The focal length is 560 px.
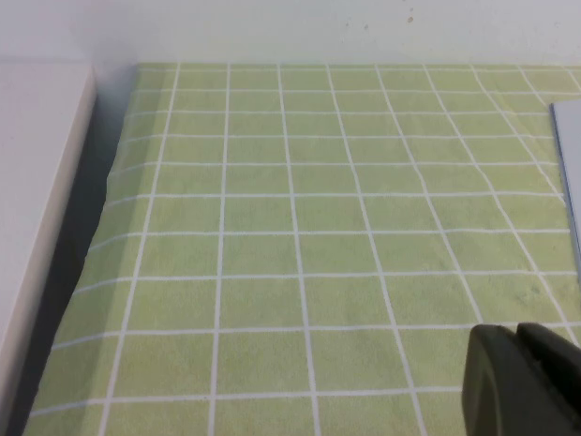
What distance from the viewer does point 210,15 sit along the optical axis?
0.559 m

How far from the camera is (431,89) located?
56.8 cm

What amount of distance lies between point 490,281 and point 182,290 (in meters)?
0.190

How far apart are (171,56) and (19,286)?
32.0cm

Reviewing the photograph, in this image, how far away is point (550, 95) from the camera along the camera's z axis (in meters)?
0.571

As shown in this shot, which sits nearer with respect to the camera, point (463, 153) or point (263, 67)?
point (463, 153)

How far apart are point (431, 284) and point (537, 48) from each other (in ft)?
1.275

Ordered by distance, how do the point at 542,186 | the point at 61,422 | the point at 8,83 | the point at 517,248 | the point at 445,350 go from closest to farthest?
the point at 61,422 < the point at 445,350 < the point at 517,248 < the point at 542,186 < the point at 8,83

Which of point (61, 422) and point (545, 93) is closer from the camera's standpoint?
point (61, 422)

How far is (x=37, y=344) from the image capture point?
14.03 inches

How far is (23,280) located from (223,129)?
20.8 cm

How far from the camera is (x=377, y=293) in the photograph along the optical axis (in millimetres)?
342

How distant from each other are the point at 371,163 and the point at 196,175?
0.140 m

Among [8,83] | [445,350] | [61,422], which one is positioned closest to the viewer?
[61,422]

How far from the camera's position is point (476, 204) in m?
0.420

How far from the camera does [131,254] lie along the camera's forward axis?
1.175ft

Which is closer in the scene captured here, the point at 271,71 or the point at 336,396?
the point at 336,396

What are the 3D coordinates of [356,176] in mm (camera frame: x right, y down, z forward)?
(51, -32, 440)

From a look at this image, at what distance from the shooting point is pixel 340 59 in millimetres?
601

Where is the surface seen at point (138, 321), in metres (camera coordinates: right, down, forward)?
(-0.085, 0.058, 0.317)

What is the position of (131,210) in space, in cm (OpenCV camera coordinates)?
(-11.0, -0.5, 39.3)

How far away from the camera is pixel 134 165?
0.437 metres

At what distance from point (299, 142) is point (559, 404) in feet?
1.334
